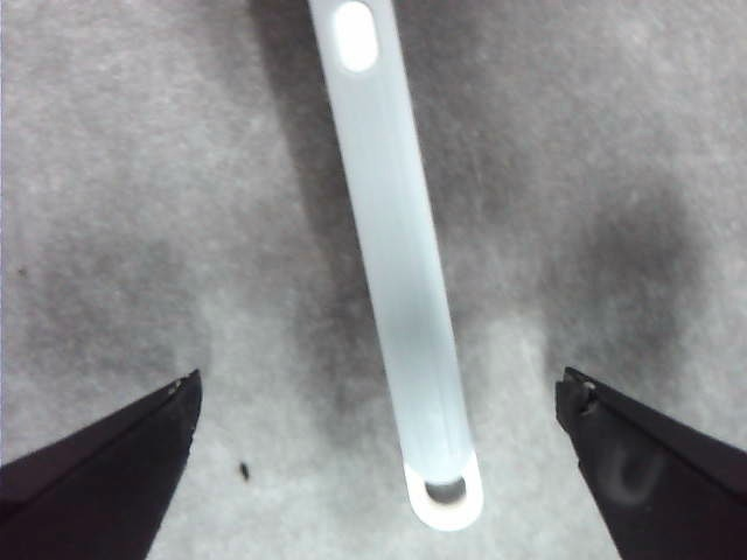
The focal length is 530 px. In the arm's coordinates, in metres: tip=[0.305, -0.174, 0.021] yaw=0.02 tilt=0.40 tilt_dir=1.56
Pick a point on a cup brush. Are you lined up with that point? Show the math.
Cup brush: at (397, 281)
Going straight down, the gripper lands at: (382, 388)
Gap right in the picture ≈ 0.004 m
Gap up in the picture ≈ 0.027 m
Picture right, in the arm's axes = (cos(yaw), sin(yaw)) = (cos(0.02), sin(0.02)) = (1.000, 0.020)
Picture up, in the arm's axes = (-sin(yaw), cos(yaw)) = (-0.020, 1.000)
Move = gap right × picture right + gap up × picture up = 0.004 × (1.000, 0.020) + 0.027 × (-0.020, 1.000) = (0.003, 0.027) m
Goal = tip + move = (0.305, -0.174) + (0.003, 0.027) = (0.308, -0.147) m
Length of the move = √(0.003² + 0.027²) = 0.027 m
Lined up (within 0.02 m)? 0.027 ≥ 0.02, so no
